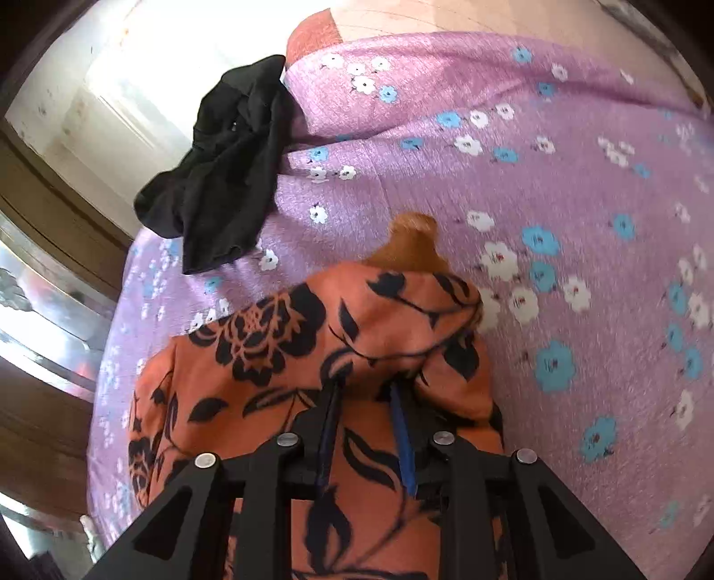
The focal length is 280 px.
Distance of the orange cloth near (313, 339) from camera < 85 millimetres? Answer yes or no.
No.
Do you have the black garment in sight? Answer yes or no.
Yes.
